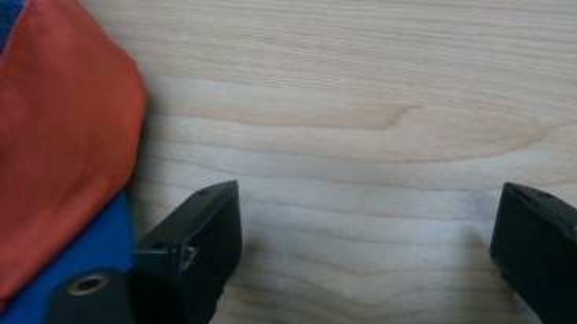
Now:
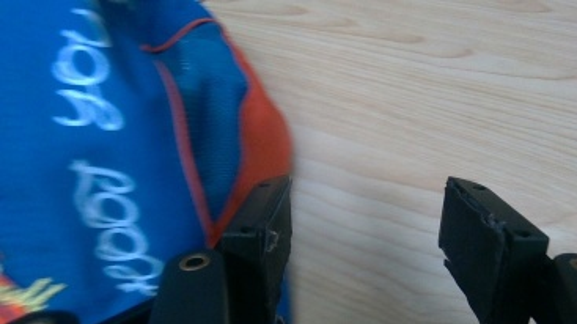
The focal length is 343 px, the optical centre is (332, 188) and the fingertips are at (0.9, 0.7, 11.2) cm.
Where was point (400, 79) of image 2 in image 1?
[304, 4]
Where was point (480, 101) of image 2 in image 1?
[411, 14]
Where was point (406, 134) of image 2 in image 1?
[319, 65]
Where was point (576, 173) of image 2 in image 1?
[548, 78]
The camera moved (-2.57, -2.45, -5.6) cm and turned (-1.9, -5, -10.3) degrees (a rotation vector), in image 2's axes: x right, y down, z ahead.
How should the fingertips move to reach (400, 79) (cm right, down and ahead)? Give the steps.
Match in image 1: (304, 4)
Lens distortion: small
Corrected for the turn = (304, 4) rotated by (1.9, 5, 10.3) degrees = (369, -10)
Disparity in y = -10 - 79 = -89 px
Pixels from centre = -10 - 188 = -198 px
Depth = (focal length * move down - pixels from centre * move ahead) / disparity = (343 * (-2.45) - (-198) * (-5.6)) / (-89) = (-840.35 - 1108.8) / (-89) = -1949.15 / (-89) = 21.9 cm
Right of the camera = (x - centre x) * depth / focal length = (400 - 332) * 21.9 / 343 = 4.3 cm
Down from the camera = (y - centre y) * depth / focal length = (79 - 188) * 21.9 / 343 = -7.0 cm
From the fingertips = (right, down, depth) - fingertips = (4.3, -7.0, 21.9) - (0.9, 0.7, 11.2) = (3.4, -7.7, 10.7) cm
Would closing now pinch that exact spot? no
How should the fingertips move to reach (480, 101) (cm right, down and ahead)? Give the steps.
Match in image 1: (411, 14)
Lens distortion: small
Corrected for the turn = (411, 14) rotated by (1.9, 5, 10.3) degrees = (477, 15)
Disparity in y = 15 - 101 = -86 px
Pixels from centre = 15 - 188 = -173 px
Depth = (focal length * move down - pixels from centre * move ahead) / disparity = (343 * (-2.45) - (-173) * (-5.6)) / (-86) = (-840.35 - 968.8) / (-86) = -1809.15 / (-86) = 21.0 cm
Right of the camera = (x - centre x) * depth / focal length = (480 - 332) * 21.0 / 343 = 9.1 cm
Down from the camera = (y - centre y) * depth / focal length = (101 - 188) * 21.0 / 343 = -5.3 cm
From the fingertips = (right, down, depth) - fingertips = (9.1, -5.3, 21.0) - (0.9, 0.7, 11.2) = (8.2, -6.0, 9.8) cm
Would closing now pinch that exact spot? no
